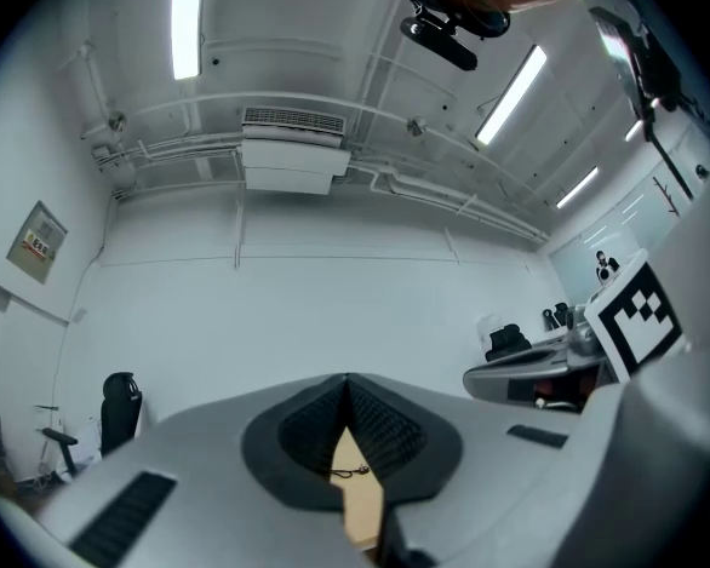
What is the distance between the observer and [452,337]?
1571 mm

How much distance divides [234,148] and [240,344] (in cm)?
160.4

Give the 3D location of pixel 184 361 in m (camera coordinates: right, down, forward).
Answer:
(-1.083, 0.495, 0.843)

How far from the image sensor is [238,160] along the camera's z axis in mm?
1311

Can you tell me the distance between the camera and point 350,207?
75.28 inches

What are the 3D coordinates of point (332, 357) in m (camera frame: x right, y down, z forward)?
(-0.149, 0.503, 1.179)

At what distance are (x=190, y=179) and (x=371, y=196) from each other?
6.643 feet

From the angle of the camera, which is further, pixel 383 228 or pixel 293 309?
pixel 383 228

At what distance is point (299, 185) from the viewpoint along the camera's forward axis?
148.8cm

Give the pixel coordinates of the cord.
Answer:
(350, 472)

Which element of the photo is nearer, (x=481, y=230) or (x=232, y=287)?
(x=232, y=287)

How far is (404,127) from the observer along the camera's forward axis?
5.604 feet

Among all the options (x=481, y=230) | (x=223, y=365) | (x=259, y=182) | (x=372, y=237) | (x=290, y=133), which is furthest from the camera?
(x=481, y=230)

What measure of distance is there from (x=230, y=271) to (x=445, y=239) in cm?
236.8

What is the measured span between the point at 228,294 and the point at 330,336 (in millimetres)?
785

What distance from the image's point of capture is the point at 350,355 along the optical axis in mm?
1226

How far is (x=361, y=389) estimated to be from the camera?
0.09m

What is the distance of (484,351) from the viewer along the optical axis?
5.293ft
